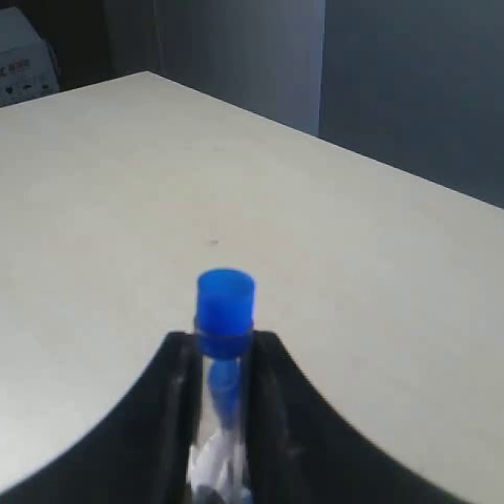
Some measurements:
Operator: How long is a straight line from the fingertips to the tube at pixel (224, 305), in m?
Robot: roughly 0.027 m
